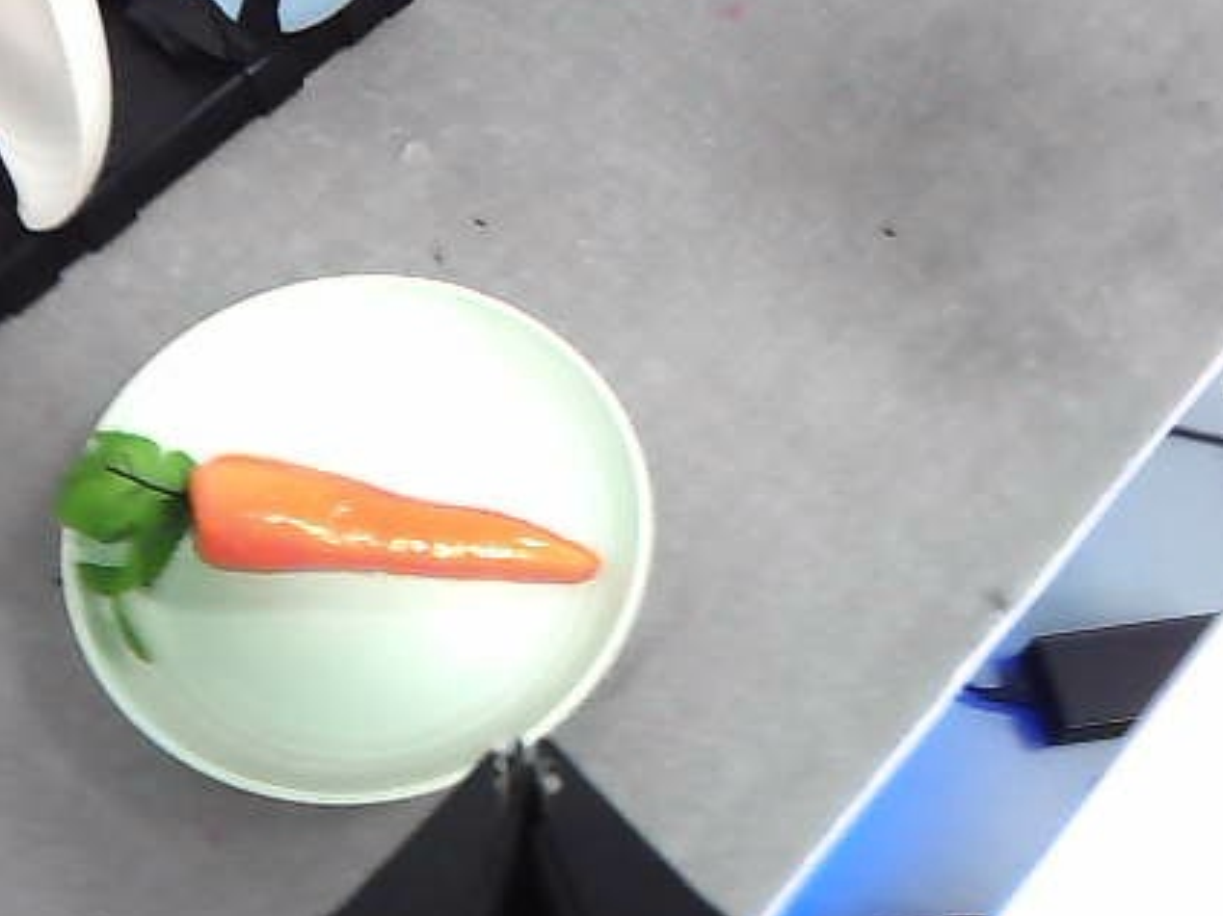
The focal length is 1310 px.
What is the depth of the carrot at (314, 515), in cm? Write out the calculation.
Real size ≈ 11.8 cm
Edge pixels: (190, 510), (534, 524)
Size in the image = √((534 - 190)² + (524 - 510)²) = 344 px
Distance from the camera = focal length · real size / size in the image = 1310 · 11.8 / 344 = 44.9 cm
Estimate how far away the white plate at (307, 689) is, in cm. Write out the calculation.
Real size ≈ 19.4 cm
Edge pixels: (285, 796), (436, 284)
Size in the image = √((436 - 285)² + (796 - 284)²) = 534 px
Distance from the camera = focal length · real size / size in the image = 1310 · 19.4 / 534 = 47.6 cm
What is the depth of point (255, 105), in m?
0.559
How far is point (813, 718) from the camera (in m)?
0.444
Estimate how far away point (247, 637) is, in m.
0.458
